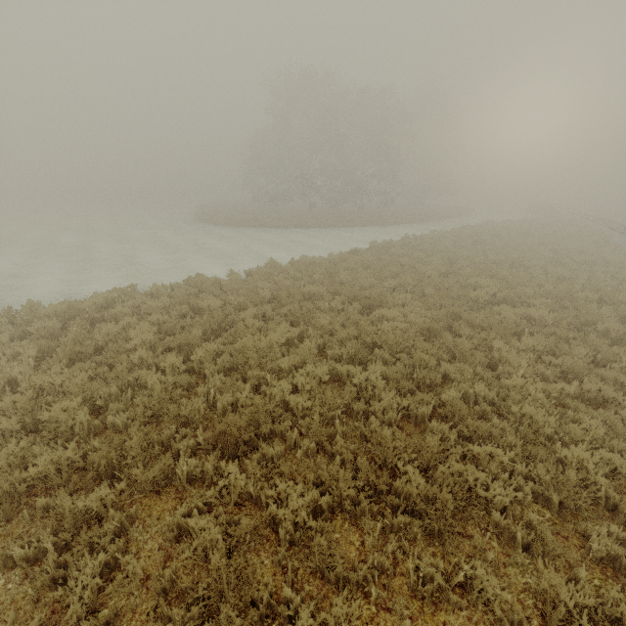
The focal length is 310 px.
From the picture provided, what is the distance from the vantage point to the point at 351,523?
4066 mm

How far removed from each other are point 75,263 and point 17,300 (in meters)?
6.33

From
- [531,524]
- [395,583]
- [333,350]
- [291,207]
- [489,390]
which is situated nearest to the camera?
[395,583]

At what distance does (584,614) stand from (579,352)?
653 cm

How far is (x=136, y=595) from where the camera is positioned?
3.24 m

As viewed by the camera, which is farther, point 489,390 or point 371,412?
point 489,390

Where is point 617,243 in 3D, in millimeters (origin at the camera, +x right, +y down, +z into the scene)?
(21872, -5020, 22469)

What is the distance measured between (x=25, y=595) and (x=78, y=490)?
125cm

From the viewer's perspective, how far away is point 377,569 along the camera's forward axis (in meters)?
3.59

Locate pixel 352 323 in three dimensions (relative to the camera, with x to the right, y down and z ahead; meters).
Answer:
(1.16, 0.30, 9.14)

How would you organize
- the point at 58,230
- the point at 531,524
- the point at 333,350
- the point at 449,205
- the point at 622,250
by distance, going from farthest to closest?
the point at 449,205 → the point at 58,230 → the point at 622,250 → the point at 333,350 → the point at 531,524

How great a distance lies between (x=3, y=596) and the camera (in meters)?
3.30

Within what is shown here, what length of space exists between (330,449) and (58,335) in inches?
323

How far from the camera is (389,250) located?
60.8ft

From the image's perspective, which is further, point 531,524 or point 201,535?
point 531,524

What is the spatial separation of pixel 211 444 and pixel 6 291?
45.7 ft

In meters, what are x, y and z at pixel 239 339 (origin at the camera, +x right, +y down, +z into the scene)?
(-1.76, 0.64, 7.48)

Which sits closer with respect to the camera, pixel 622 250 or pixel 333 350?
pixel 333 350

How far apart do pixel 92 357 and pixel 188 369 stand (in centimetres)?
216

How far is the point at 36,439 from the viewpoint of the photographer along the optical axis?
4.96m

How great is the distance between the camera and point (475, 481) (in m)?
4.17
